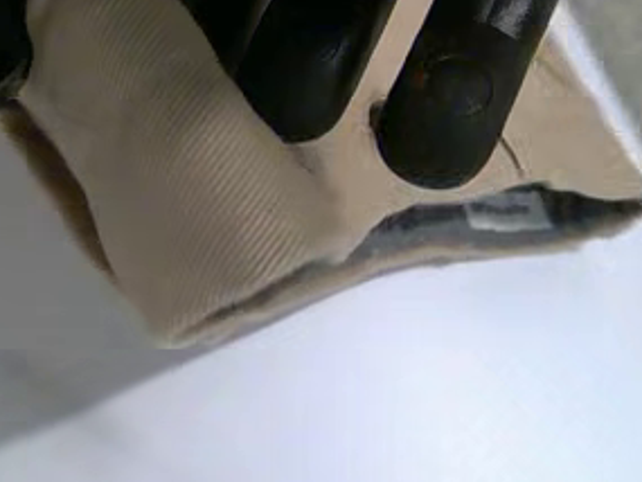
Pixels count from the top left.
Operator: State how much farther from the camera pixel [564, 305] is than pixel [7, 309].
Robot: ~8.7 inches
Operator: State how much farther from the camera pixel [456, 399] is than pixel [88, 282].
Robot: ~4.0 inches
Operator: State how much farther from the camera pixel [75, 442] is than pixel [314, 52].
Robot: ~2.3 inches
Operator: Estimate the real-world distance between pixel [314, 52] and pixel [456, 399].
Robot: ~7.8 inches
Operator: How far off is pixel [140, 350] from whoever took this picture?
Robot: ~8.1 inches
